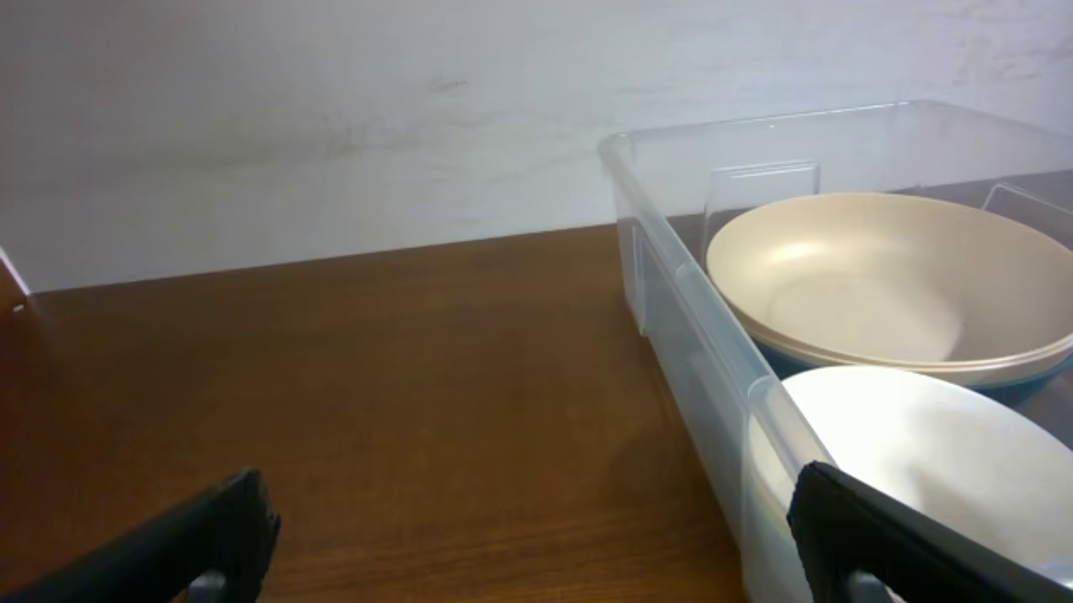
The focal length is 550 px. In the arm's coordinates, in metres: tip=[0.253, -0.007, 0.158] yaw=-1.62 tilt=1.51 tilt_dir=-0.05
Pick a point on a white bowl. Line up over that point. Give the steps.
White bowl: at (902, 282)
Going straight down, the gripper lands: below the picture
Offset right in the picture: about 0.254 m
Offset up in the picture: about 0.280 m
Picture right, in the arm's axes = (cos(yaw), sin(yaw)) = (cos(-1.62), sin(-1.62)) = (-0.049, -0.999)
Picture up, in the arm's axes = (-sin(yaw), cos(yaw)) = (0.999, -0.049)
Move = offset right * picture right + offset up * picture up = 0.254 * (-0.049, -0.999) + 0.280 * (0.999, -0.049) = (0.267, -0.267) m
Target = tip + move = (0.253, -0.007) + (0.267, -0.267) = (0.520, -0.274) m
Length of the move = sqrt(0.267^2 + (-0.267)^2) = 0.378 m
Lined up before moving (within 0.02 m)? 0.378 >= 0.02, so no
